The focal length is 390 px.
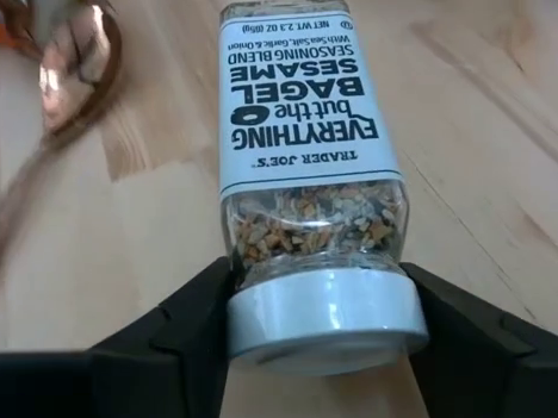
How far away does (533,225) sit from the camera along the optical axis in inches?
5.12

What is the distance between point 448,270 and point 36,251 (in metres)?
0.145

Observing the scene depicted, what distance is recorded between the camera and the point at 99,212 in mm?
150

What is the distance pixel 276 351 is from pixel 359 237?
2.9cm

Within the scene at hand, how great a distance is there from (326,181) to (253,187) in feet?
0.052

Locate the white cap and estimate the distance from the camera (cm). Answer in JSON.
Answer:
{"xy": [326, 317], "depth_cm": 7.0}

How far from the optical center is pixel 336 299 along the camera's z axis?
0.235 feet

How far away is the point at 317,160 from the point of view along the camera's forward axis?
8.8 cm

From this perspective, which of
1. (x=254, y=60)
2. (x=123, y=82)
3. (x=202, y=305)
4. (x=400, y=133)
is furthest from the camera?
(x=123, y=82)

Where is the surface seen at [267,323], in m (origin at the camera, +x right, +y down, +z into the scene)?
(-0.002, 0.021, 0.073)

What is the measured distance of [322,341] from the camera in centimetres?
7.2

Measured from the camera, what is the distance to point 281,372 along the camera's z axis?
9.2 centimetres

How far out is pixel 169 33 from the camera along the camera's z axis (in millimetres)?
208

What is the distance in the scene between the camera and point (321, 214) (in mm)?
82

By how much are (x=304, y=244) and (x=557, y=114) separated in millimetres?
138

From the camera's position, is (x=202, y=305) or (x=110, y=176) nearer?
(x=202, y=305)

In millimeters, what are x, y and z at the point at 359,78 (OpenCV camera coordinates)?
(21, -34, 101)

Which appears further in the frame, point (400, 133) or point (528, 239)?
point (400, 133)
